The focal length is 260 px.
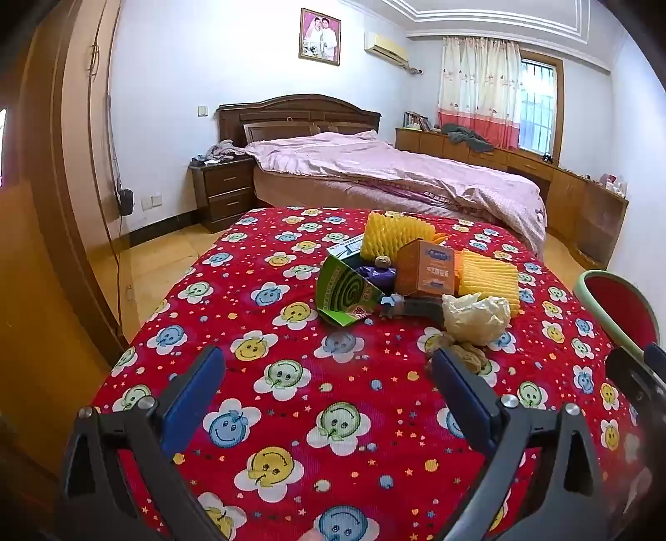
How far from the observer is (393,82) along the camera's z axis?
2778mm

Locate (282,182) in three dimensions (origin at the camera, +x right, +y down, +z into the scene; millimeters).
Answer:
(-307, -600, 1556)

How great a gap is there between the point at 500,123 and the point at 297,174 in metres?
2.893

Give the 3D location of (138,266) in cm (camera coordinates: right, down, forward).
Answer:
(-127.9, -5.8, 136.6)

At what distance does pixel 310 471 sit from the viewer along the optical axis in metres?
0.117

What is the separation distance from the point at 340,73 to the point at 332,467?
3172 millimetres

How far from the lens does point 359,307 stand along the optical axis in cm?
24.4

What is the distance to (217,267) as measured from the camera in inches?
12.01

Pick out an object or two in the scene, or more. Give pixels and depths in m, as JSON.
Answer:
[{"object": "green mosquito-coil box", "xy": [346, 295], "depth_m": 0.244}, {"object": "crumpled pale wrapper", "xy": [475, 319], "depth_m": 0.177}, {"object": "dark nightstand", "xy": [223, 189], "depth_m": 1.668}, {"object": "pink quilt", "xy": [395, 170], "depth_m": 1.158}, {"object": "red smiley-flower cloth", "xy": [292, 398], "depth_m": 0.162}, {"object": "orange carton", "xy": [424, 268], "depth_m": 0.217}]

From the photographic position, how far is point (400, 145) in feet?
10.867

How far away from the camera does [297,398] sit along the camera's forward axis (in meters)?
0.162

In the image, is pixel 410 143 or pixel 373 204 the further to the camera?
pixel 410 143

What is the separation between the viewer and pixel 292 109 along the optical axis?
2.046 meters

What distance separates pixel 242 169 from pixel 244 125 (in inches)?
18.59

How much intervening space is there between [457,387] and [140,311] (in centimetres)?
137.4

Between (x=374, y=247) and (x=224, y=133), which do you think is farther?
(x=224, y=133)

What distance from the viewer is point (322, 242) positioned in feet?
1.233

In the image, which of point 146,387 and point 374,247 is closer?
point 146,387
